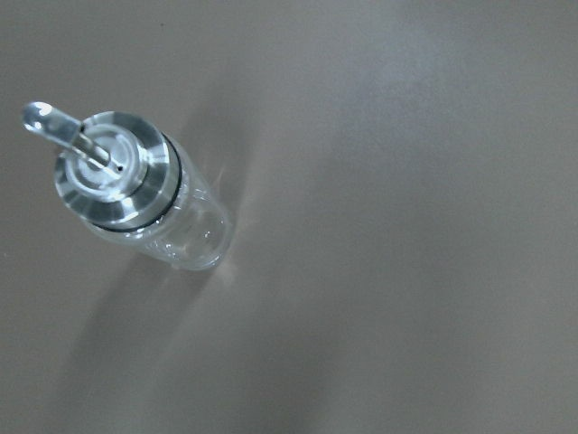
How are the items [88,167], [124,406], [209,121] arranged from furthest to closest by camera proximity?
[209,121] > [124,406] > [88,167]

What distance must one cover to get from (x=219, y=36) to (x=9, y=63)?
0.19m

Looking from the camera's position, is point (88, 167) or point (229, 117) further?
point (229, 117)

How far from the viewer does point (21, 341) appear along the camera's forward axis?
0.33 m

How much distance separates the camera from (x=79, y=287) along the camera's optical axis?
0.34 m

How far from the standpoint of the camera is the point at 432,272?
13.24 inches

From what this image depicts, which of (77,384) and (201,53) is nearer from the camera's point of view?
(77,384)

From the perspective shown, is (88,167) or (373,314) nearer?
(88,167)

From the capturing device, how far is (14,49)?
1.230ft

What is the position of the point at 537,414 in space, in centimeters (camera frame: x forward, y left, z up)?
(31.6, -18.9, -15.1)

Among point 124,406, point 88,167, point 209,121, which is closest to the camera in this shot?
point 88,167

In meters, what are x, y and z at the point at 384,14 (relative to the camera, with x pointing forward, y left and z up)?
(0.378, -0.085, 0.182)

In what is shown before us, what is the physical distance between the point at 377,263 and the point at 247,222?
0.367ft

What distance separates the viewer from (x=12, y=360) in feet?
1.07

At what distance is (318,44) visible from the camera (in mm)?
372

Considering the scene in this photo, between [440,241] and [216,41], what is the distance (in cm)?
26.1

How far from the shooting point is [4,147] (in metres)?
0.36

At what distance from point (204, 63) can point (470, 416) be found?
361 mm

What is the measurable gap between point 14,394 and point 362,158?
33.3 cm

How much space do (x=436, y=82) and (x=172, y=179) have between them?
272mm

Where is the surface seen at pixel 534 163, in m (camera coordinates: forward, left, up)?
(0.352, -0.206, 0.044)

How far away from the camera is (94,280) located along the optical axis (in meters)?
0.34

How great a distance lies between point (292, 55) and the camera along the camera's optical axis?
371 mm
